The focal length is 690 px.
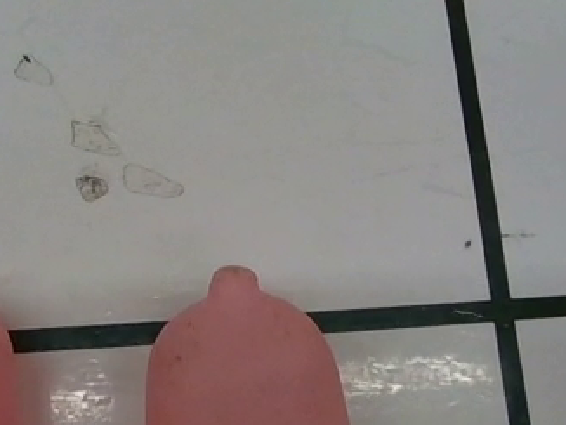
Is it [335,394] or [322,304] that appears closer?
[335,394]

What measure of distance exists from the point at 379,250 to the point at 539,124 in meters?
0.043

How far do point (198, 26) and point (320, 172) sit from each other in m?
0.037

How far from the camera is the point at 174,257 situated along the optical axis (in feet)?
0.400

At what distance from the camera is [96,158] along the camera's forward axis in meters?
0.125

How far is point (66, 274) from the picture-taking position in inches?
4.67

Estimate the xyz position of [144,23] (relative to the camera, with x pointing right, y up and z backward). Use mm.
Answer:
(-27, 37, -133)

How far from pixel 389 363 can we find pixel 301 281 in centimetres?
2.1

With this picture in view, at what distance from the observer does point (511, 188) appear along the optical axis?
13.4 centimetres

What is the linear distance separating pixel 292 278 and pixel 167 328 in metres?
0.029

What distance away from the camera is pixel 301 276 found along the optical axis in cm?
12.4

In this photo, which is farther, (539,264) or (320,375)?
(539,264)

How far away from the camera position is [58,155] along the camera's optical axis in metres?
0.124

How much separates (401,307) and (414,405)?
1.7 centimetres

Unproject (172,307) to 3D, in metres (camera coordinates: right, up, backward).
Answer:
(-0.019, -0.017, -0.119)

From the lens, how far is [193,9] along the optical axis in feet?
0.444

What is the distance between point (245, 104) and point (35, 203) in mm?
43

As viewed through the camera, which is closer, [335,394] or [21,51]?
[335,394]

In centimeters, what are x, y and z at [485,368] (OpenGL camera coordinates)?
(3.6, -2.8, -12.4)

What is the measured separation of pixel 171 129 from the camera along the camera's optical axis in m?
0.128

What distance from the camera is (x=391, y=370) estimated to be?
121 millimetres
